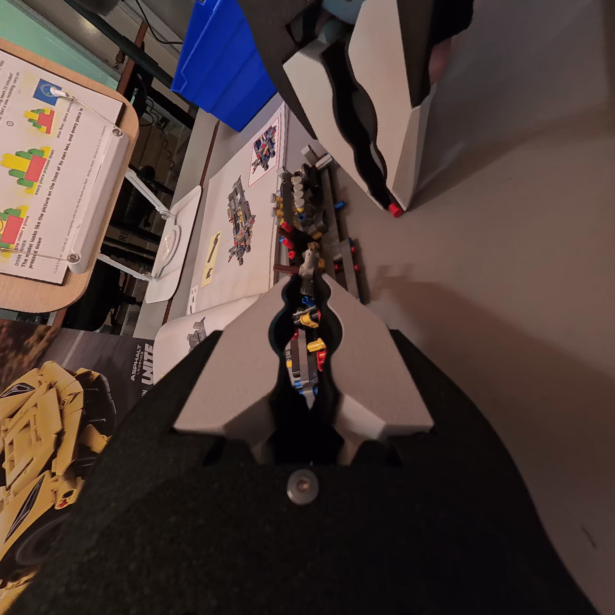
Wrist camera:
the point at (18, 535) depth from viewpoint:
25 centimetres
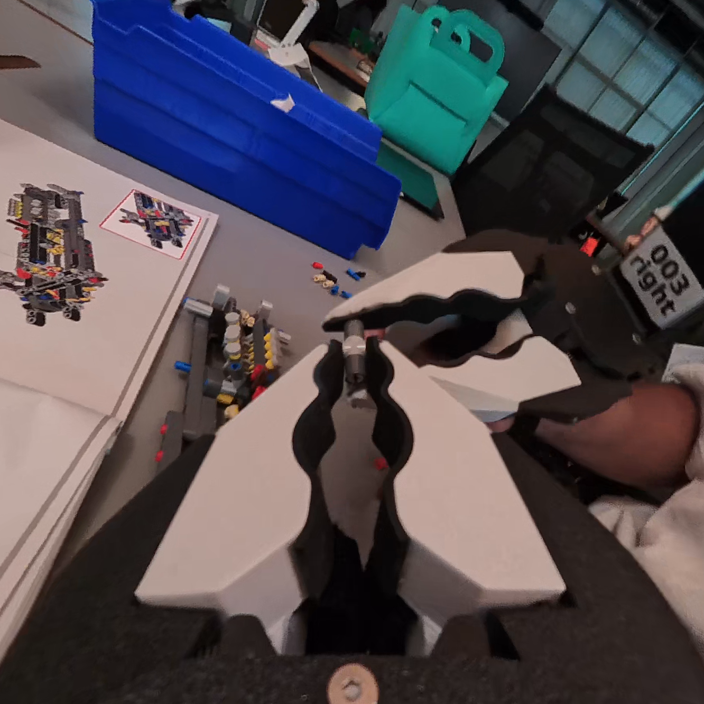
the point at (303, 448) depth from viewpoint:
9 centimetres
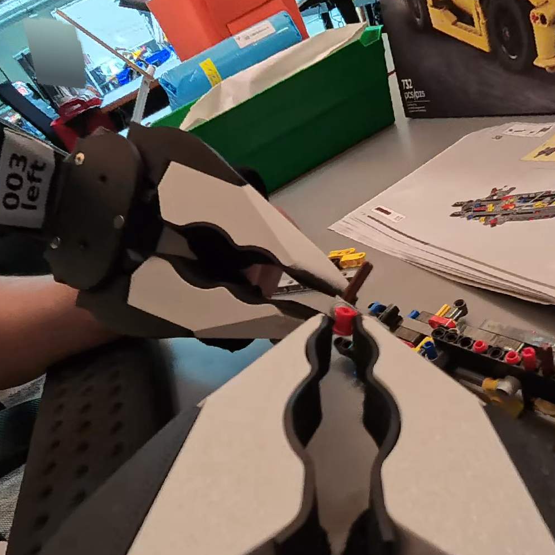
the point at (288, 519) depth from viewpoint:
7 centimetres
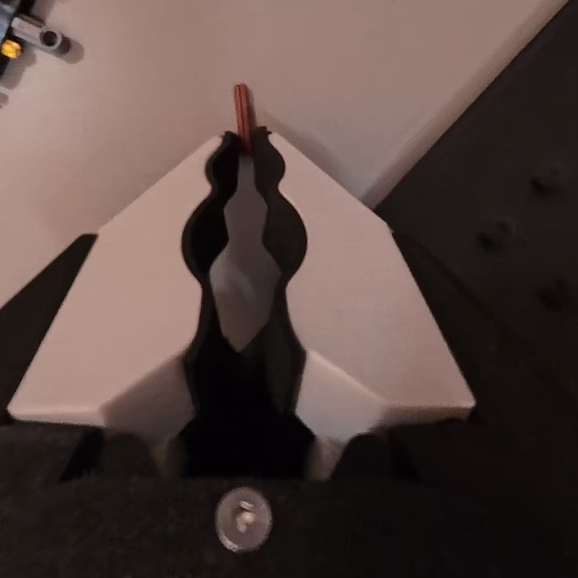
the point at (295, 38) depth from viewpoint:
14 centimetres
